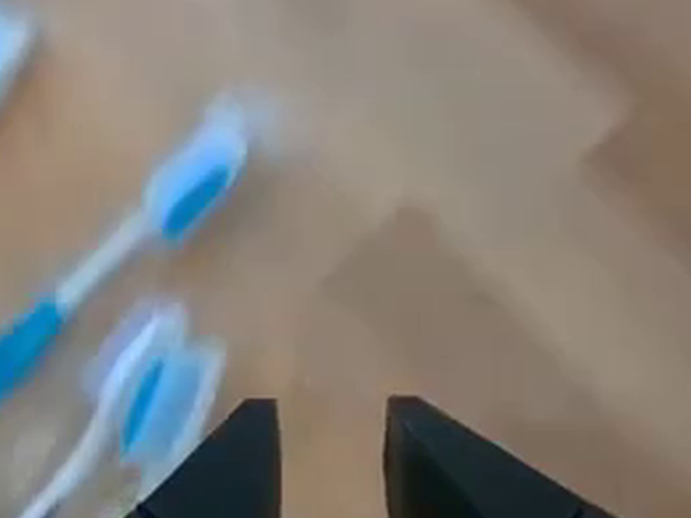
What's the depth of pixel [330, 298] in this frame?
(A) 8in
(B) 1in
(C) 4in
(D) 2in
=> A
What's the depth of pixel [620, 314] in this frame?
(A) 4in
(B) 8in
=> B
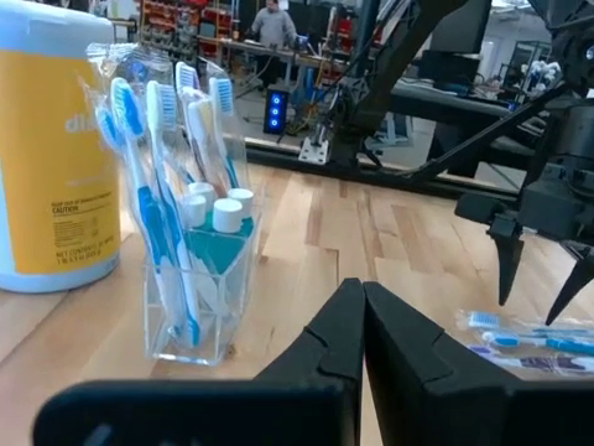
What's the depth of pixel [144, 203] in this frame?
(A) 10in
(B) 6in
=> A
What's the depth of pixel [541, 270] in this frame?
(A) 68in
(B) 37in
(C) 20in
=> C
